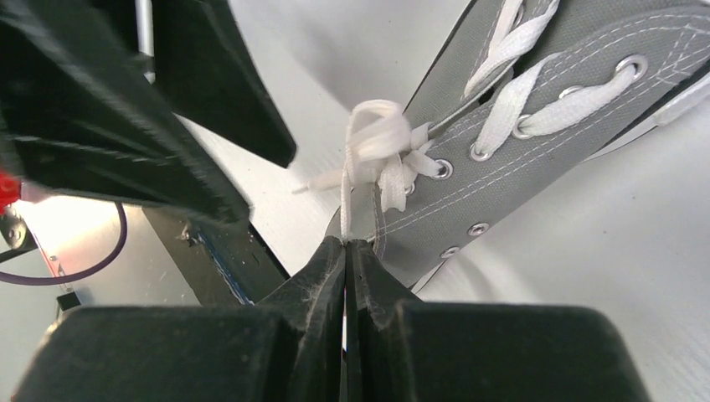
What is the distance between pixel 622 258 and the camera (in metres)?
0.157

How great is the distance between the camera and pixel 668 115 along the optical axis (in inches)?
5.28

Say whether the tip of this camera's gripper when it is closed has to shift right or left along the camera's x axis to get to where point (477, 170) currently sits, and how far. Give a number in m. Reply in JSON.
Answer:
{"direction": "right", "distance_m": 0.049}

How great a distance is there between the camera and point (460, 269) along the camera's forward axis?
20.3cm

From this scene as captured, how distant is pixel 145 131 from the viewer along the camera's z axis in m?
0.118

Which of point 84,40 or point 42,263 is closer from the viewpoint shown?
point 84,40

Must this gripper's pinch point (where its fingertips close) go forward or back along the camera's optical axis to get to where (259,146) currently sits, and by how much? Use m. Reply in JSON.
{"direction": "forward", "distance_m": 0.025}

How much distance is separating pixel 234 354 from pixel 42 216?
3.003 ft

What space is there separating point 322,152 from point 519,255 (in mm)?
137

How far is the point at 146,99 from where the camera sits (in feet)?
0.366

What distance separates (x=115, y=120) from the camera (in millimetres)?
118

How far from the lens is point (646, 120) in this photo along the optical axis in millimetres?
135

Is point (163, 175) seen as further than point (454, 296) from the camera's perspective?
No

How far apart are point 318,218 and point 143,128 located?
0.510ft

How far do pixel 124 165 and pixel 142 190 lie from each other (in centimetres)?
1.1

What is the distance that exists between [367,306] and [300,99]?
19.8 cm

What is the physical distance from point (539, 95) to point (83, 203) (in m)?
0.645

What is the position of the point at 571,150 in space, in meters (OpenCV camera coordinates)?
(0.077, -0.017, 0.126)

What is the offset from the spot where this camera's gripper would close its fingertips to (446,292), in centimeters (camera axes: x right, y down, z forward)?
(5.8, 3.6, 6.2)

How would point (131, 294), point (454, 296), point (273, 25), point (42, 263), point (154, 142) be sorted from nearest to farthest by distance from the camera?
point (154, 142) → point (454, 296) → point (273, 25) → point (131, 294) → point (42, 263)

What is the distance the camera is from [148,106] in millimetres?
112

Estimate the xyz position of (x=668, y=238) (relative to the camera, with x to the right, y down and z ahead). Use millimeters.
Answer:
(130, 16, 147)

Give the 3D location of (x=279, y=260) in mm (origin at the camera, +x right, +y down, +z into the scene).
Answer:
(-60, 50, 296)

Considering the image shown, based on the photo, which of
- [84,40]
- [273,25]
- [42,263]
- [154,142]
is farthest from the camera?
[42,263]

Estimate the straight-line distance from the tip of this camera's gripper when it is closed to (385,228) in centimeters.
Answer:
1.8

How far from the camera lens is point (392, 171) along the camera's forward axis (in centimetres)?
14.0
